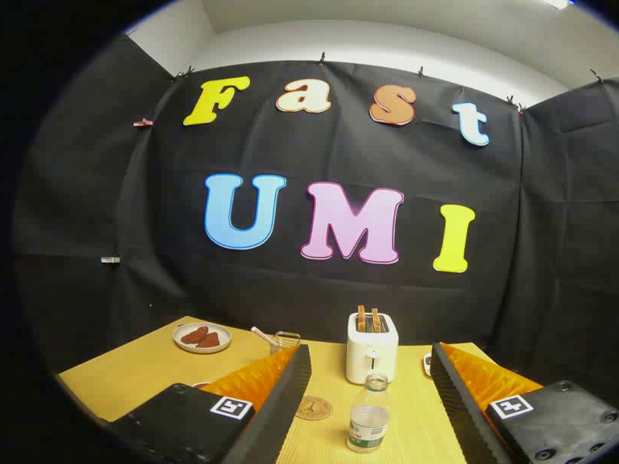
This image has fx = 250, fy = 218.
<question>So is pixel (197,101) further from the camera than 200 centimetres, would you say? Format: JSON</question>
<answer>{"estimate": false}</answer>
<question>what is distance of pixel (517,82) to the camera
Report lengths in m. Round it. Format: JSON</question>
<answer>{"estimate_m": 0.76}</answer>
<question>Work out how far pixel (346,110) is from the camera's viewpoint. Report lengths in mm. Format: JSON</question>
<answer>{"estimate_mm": 861}</answer>
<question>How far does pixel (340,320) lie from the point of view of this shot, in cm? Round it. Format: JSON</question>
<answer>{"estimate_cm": 83}</answer>
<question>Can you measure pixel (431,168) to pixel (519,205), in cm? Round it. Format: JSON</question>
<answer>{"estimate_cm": 44}</answer>
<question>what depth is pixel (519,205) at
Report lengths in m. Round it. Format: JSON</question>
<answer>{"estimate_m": 0.76}</answer>
